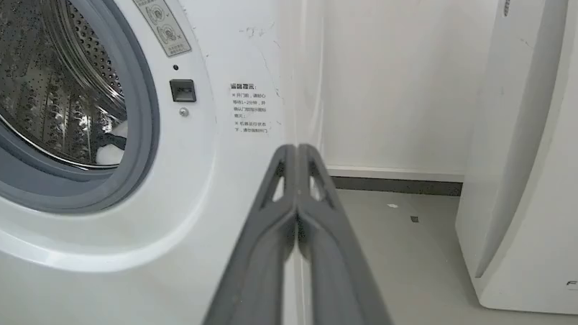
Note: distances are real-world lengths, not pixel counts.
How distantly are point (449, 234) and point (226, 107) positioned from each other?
68.2cm

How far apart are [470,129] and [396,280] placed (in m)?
0.386

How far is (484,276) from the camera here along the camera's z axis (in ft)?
2.033

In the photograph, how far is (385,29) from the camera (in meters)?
0.733

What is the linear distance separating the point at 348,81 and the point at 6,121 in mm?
642

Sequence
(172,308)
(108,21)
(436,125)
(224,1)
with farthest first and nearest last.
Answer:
(436,125) > (172,308) > (108,21) > (224,1)

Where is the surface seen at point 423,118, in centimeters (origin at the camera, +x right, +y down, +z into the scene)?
(31.3, -10.3, 82.2)

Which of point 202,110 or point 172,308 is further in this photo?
point 172,308

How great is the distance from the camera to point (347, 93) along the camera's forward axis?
0.821 meters

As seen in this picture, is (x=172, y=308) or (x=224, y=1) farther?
(x=172, y=308)

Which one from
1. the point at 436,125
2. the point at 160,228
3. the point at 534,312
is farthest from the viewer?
the point at 436,125

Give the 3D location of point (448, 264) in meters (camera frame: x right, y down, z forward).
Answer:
(0.327, 0.211, 0.741)

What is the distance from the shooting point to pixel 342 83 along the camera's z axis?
811mm

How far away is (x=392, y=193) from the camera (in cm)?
93.6

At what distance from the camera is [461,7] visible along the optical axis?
2.254 feet

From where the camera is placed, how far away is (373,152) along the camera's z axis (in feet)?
2.927

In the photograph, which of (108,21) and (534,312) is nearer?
(108,21)

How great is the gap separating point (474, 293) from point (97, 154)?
72.1cm

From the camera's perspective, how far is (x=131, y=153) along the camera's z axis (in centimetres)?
37.4

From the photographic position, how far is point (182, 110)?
0.337m

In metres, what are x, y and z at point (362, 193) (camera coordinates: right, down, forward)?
(0.194, 0.081, 0.945)

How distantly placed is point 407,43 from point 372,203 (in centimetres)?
39.9

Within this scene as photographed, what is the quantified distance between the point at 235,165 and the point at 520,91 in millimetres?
397
